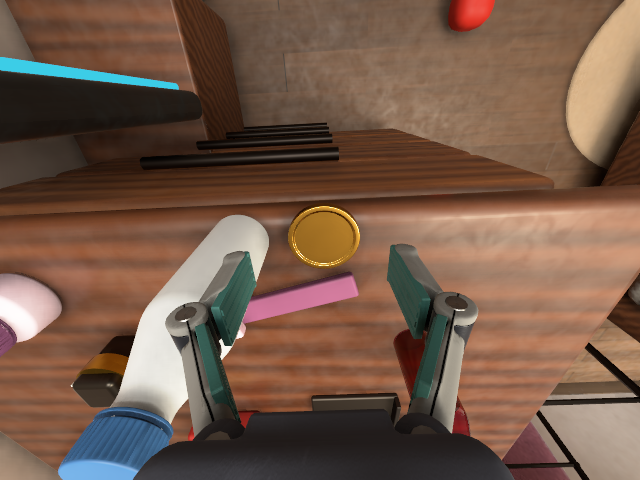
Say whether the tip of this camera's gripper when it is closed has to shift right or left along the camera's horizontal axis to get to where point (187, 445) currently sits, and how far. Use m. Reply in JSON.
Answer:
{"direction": "left", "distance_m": 0.027}

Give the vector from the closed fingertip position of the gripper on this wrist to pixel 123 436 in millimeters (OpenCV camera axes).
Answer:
(-78, 60, -39)

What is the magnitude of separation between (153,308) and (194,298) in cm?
2.3

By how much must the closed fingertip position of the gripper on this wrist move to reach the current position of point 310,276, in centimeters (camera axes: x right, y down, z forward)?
(-1.2, 2.7, 16.2)

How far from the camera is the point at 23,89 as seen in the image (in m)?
0.208

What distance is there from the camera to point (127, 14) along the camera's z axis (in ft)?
1.793

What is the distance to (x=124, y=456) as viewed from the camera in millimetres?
92

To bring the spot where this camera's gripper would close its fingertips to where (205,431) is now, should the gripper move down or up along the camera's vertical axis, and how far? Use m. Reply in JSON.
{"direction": "down", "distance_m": 0.029}

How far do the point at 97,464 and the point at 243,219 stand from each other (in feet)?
0.614

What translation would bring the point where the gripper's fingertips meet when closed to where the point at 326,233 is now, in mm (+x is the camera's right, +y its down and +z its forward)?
(7, -25, 118)

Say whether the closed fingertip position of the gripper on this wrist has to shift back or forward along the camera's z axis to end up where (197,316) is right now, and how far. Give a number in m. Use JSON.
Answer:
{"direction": "back", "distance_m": 0.042}

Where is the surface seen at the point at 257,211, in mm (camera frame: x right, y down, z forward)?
(-69, -31, 265)

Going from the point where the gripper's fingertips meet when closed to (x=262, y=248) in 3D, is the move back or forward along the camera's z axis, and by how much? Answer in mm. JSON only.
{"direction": "forward", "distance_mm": 104}

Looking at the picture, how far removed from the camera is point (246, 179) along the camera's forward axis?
39.6cm

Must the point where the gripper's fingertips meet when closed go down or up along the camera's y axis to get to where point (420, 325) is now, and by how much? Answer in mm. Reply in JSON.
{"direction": "down", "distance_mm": 19}

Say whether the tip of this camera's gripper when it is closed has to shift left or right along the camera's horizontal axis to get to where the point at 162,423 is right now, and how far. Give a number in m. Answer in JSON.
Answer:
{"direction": "left", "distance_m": 0.070}

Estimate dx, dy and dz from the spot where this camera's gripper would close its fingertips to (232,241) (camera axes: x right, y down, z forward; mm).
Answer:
(-75, -17, 72)

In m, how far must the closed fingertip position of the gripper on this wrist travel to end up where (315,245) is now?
0.126

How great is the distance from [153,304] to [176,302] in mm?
16

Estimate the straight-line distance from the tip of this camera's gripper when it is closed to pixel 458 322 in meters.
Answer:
0.070
